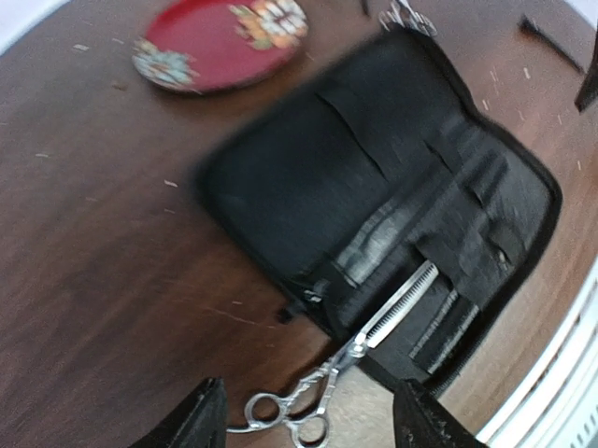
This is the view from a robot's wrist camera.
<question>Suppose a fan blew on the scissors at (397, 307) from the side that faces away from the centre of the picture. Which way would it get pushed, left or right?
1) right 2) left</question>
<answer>2</answer>
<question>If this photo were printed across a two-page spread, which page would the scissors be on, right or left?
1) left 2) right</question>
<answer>2</answer>
